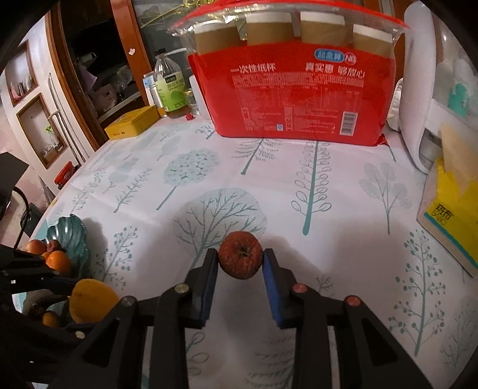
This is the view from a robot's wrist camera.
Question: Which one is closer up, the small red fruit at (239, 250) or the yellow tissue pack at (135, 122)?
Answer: The small red fruit is closer.

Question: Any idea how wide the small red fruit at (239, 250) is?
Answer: 2.9 cm

